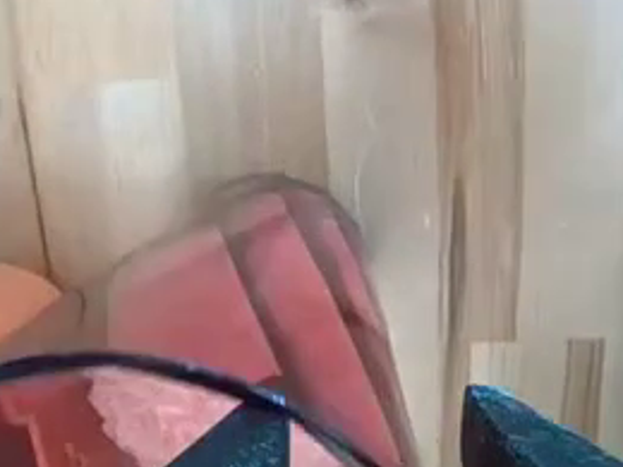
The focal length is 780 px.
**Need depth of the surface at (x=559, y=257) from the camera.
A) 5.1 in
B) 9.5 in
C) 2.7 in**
B

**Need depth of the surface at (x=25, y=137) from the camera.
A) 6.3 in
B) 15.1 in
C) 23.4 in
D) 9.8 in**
D

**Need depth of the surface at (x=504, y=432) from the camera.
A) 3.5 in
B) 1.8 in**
A

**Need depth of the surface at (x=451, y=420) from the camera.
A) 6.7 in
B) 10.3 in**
B

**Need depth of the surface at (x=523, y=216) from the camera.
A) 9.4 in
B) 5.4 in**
A

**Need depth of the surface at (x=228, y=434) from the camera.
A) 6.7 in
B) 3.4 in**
B

